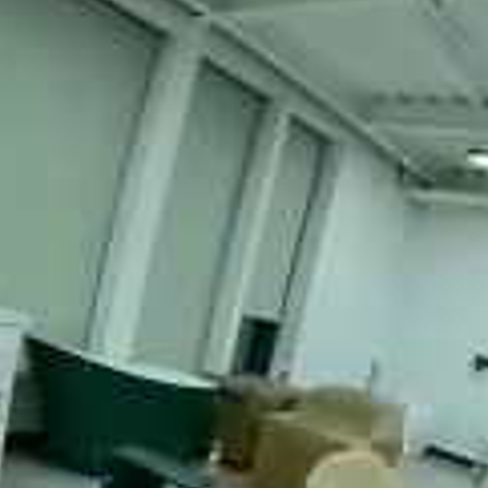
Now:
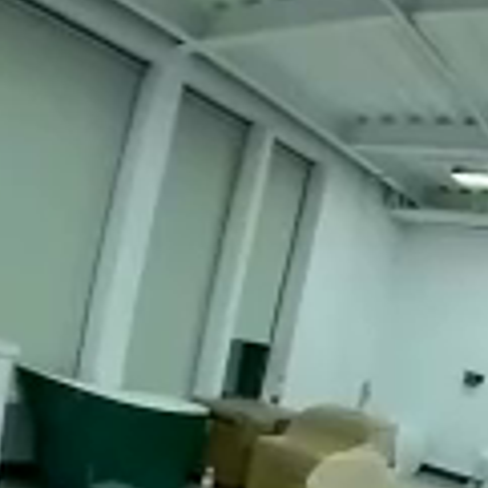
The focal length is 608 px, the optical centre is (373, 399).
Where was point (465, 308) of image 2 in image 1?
[477, 291]
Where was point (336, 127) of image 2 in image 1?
[353, 104]
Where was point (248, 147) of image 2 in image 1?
[263, 122]
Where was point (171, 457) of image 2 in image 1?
[179, 432]
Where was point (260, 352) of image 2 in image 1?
[270, 329]
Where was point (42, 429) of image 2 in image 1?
[50, 400]
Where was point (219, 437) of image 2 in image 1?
[227, 413]
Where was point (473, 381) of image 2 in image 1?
[482, 364]
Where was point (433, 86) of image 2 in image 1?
[453, 66]
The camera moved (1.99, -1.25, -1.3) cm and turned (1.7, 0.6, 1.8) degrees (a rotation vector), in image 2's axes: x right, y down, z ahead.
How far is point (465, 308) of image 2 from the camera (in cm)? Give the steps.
In image 1: (477, 291)
Lens distortion: small
Without the rotation = (477, 291) rotated by (-1.7, -0.6, -1.8) degrees = (467, 307)
Disparity in x = 467 - 465 = 2 px, too small to triangulate
Estimated depth ~ 552.1 cm
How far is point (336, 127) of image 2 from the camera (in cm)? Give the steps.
In image 1: (353, 104)
Lens distortion: too large to triangulate
Estimated depth ~ 488.4 cm
